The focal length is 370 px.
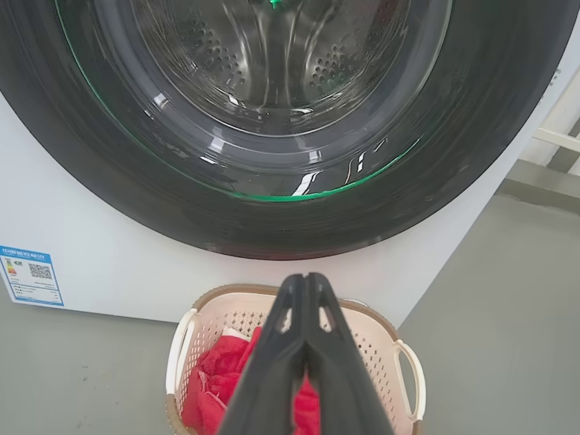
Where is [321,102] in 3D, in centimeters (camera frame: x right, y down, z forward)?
(3.5, -12.9, 42.0)

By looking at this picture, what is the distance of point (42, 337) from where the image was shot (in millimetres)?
500

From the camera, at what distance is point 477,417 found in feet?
2.00

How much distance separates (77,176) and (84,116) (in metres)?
0.06

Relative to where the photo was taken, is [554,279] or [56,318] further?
[554,279]

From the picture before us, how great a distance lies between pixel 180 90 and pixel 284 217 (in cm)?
17.6

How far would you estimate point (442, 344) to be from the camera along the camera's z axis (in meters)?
0.72

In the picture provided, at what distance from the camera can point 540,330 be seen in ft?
2.84

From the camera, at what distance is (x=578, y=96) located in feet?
4.22

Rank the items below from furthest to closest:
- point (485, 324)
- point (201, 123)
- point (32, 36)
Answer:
point (485, 324), point (201, 123), point (32, 36)

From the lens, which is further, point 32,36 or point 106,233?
point 106,233

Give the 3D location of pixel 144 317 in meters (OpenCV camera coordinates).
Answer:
(-0.224, 0.154, 0.558)

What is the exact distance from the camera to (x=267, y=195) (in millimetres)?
426

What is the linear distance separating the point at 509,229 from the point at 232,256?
113.4 centimetres

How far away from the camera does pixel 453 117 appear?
36.6 cm

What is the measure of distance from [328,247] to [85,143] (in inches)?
11.07

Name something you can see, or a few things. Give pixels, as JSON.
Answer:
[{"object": "washing machine door", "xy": [267, 77]}]

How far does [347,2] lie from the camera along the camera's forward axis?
0.36 meters
